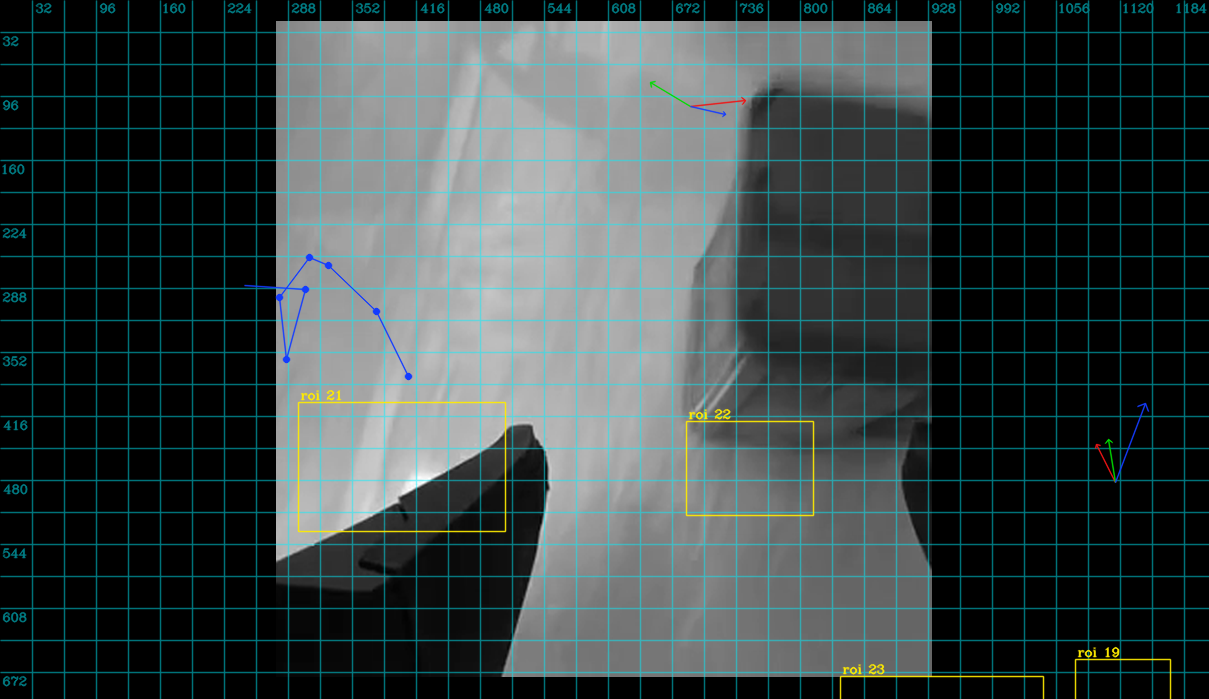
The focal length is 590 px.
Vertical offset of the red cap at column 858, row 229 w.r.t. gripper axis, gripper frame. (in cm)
4.0 cm up

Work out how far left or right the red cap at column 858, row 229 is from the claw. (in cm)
2.5 cm right

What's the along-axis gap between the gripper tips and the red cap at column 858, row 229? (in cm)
1.5 cm

